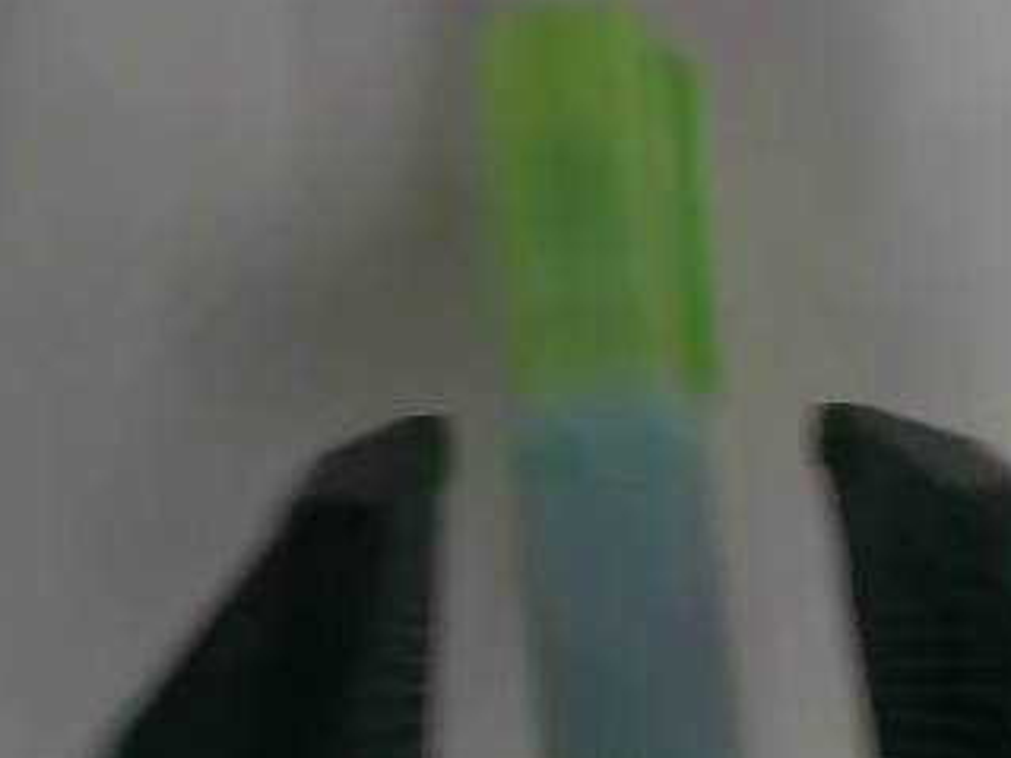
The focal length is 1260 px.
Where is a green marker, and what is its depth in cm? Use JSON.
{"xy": [606, 220], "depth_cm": 10.2}
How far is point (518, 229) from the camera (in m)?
0.10
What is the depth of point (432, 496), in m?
0.08
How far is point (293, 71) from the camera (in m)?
0.13
